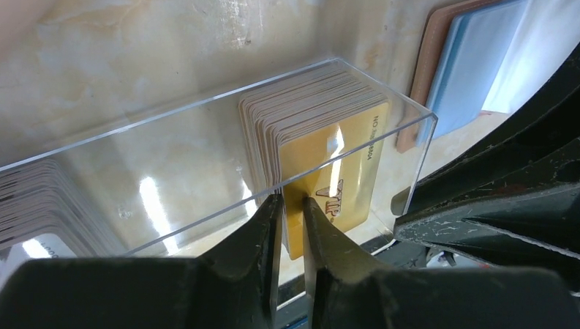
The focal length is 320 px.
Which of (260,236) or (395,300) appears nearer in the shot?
(395,300)

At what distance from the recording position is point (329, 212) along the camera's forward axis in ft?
0.536

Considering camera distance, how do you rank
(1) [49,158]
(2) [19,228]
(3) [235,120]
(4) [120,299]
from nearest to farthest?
(4) [120,299], (2) [19,228], (1) [49,158], (3) [235,120]

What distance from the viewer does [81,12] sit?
100 millimetres

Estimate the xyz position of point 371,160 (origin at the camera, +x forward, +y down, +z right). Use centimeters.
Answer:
(15.7, -0.2, 4.1)

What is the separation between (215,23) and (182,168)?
2.77 inches

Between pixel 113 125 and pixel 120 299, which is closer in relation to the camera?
pixel 120 299

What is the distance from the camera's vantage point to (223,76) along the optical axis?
138mm

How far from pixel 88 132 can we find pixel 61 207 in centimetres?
3.2

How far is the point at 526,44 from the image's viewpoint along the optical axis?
0.224m

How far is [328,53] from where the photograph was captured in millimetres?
158

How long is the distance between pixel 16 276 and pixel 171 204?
0.139 m

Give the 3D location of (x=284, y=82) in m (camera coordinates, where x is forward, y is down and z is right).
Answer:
(0.147, -0.038, -0.003)

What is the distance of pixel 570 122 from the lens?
0.407 ft

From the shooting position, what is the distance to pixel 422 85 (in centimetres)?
20.4

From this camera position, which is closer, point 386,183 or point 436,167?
point 386,183

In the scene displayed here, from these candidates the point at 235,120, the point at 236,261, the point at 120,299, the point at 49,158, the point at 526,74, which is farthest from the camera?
the point at 526,74

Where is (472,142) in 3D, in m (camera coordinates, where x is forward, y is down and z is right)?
(0.310, -0.022, 0.180)

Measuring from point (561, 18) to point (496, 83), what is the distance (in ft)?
0.177

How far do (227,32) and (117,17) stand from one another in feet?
0.129

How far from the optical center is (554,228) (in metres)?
0.132

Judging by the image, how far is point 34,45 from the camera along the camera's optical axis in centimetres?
9.9

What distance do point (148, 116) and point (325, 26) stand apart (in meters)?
0.089
